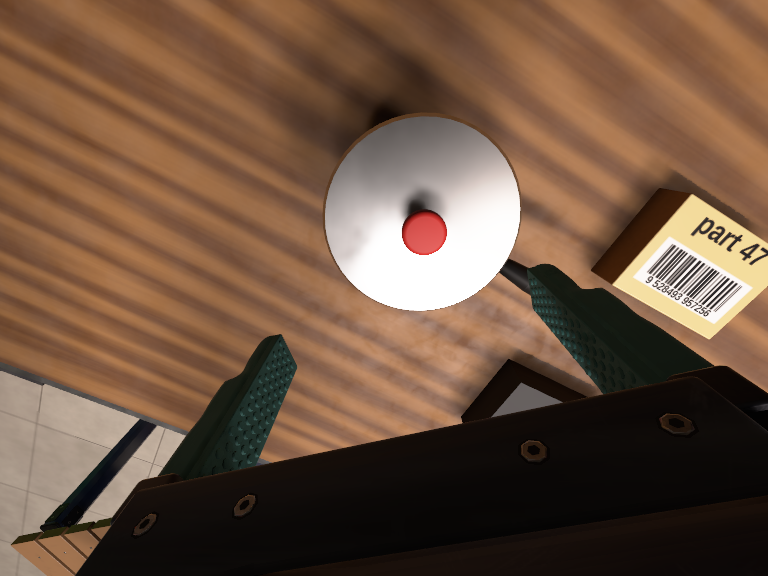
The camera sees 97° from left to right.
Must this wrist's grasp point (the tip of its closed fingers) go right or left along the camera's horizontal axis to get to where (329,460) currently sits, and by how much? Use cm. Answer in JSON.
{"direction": "left", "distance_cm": 1.9}

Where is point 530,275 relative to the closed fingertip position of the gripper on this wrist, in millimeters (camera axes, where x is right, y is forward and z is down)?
(51, -15, -20)

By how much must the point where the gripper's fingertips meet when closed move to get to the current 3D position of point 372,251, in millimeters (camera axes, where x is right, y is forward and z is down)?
(-19, 153, -48)

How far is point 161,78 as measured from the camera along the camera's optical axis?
14.58 inches

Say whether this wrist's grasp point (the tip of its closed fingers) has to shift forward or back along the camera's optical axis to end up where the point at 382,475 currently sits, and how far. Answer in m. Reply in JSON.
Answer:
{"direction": "back", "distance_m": 0.095}

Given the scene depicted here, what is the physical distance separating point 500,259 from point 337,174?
0.162 m

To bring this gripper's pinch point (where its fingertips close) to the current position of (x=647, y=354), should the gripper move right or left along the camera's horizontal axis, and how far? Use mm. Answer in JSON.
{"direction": "right", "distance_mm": 53}

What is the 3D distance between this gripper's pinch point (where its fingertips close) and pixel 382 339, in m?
0.351

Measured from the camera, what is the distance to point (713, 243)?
1.238 feet

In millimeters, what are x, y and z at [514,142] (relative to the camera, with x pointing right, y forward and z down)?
(150, 387, -167)

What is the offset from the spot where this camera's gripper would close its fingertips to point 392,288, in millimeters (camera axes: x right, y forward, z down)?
(-1, 169, -14)

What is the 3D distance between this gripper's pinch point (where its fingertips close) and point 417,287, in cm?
16.9

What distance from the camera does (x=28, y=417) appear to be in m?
1.733

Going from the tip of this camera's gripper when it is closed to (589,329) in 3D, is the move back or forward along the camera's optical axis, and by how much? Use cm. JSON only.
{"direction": "back", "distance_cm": 5.7}

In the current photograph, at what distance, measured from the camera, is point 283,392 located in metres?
0.143

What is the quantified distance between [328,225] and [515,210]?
0.163 m

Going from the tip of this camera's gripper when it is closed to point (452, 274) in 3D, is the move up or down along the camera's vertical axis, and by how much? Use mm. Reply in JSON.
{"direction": "up", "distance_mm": 27}

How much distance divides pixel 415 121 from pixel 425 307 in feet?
0.536

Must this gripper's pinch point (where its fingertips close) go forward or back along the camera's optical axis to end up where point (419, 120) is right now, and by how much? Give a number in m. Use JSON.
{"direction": "forward", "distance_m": 0.112}

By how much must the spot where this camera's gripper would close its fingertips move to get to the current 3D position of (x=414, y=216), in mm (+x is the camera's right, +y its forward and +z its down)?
(15, 108, -70)
